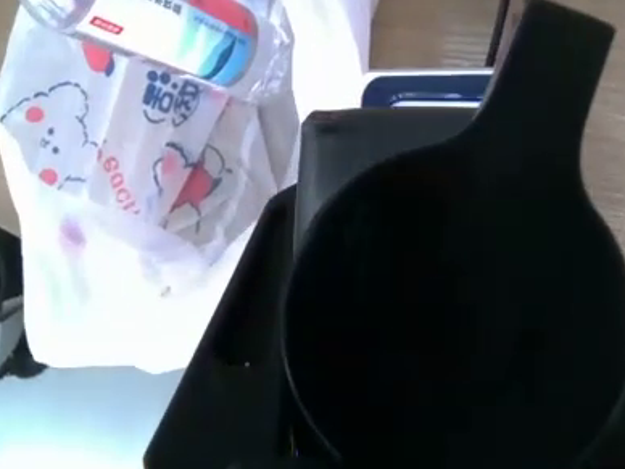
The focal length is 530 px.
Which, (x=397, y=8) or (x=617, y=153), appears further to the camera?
(x=397, y=8)

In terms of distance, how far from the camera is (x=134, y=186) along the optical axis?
0.41 m

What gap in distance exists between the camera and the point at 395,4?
1.112ft

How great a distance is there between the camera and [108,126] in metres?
0.40

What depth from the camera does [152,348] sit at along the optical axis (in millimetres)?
339

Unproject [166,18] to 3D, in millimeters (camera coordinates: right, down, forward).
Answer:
(-79, -117, 287)

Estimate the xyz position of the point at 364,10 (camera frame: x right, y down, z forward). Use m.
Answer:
(0.030, -0.129, 0.298)

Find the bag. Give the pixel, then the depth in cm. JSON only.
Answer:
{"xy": [102, 232], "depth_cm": 37.8}

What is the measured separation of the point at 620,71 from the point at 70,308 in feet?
1.16

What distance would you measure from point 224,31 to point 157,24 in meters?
0.05

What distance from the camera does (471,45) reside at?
1.015 feet

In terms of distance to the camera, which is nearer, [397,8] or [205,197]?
[397,8]

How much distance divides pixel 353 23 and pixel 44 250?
0.24 metres

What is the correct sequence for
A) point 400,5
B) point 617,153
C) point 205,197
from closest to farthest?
point 617,153, point 400,5, point 205,197

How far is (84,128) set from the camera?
1.269ft

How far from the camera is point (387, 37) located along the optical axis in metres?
0.34

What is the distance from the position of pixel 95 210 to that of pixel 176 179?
73 millimetres

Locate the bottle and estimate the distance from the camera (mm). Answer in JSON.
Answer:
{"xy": [132, 0], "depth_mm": 271}

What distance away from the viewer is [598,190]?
0.26 metres
